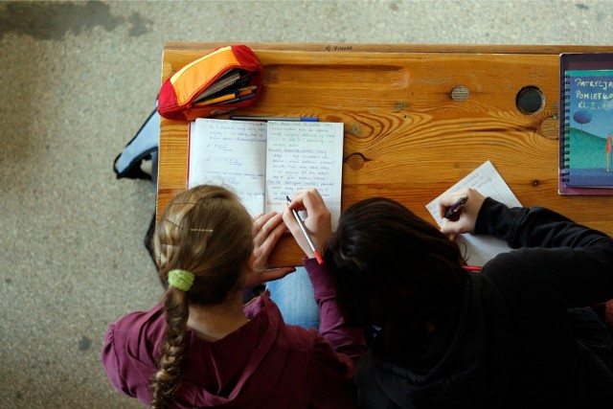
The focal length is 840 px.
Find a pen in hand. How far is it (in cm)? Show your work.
Location: (306, 233)
Edges: (286, 196), (322, 263)
Apparent size = √((322 - 286)² + (263 - 196)²) = 76 px
Actual size ≈ 13.8 cm
Distance = focal length × actual size / apparent size = 840 × 13.8 / 76 = 152.5 cm
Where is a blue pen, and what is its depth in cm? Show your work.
Location: (275, 119)
Edges: (230, 117), (318, 120)
Apparent size = √((318 - 230)² + (120 - 117)²) = 88 px
Actual size ≈ 16.6 cm
Distance = focal length × actual size / apparent size = 840 × 16.6 / 88 = 158.5 cm
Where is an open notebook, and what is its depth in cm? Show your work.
Location: (268, 160)
Edges: (190, 152), (341, 168)
Apparent size = √((341 - 190)² + (168 - 152)²) = 152 px
Actual size ≈ 28.5 cm
Distance = focal length × actual size / apparent size = 840 × 28.5 / 152 = 157.5 cm
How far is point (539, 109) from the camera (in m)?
1.589
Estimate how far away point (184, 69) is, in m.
1.555
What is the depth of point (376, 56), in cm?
159.7
